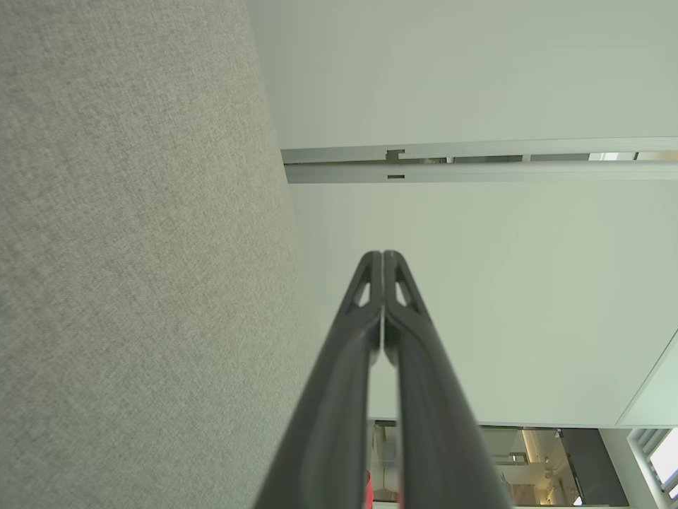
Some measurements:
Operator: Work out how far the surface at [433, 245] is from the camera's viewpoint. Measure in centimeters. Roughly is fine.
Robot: 77cm from the camera.
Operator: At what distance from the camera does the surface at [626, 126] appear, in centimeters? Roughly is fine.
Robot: About 57cm.
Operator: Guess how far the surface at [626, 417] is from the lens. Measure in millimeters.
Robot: Depth: 1107mm.
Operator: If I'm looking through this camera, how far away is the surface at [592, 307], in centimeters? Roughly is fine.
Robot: It's 82cm away.
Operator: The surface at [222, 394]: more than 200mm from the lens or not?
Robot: yes
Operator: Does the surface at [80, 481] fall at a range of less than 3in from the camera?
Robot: no
